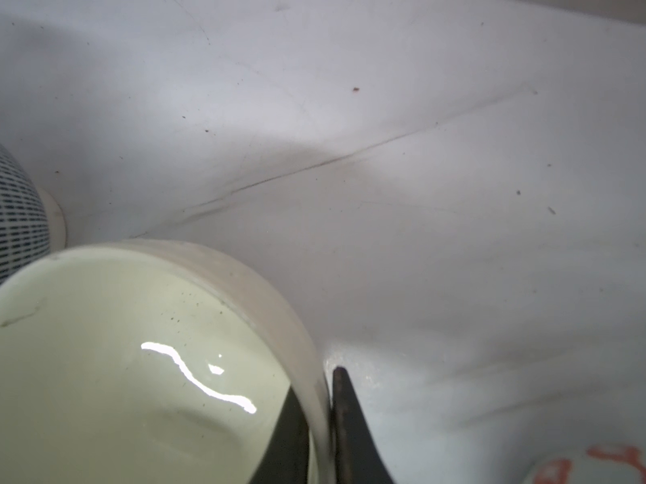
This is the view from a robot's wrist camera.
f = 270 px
Prompt: Please estimate how far point <496, 205> lies from point <201, 15>.
(A) 0.063 m
(B) 0.152 m
(C) 0.098 m
(D) 0.040 m
Response: B

Prompt: How far into the scene is point <550, 58>, counting from the camera?
(A) 0.064 m
(B) 0.109 m
Response: B

Prompt: Which of the two, point <496, 459> or point <519, 109>, is further from the camera?
(A) point <519, 109>
(B) point <496, 459>
Response: B

Prompt: At what distance from the camera does point <369, 185> appear?
(A) 0.120 m
(B) 0.250 m
(C) 0.057 m
(D) 0.027 m
Response: A

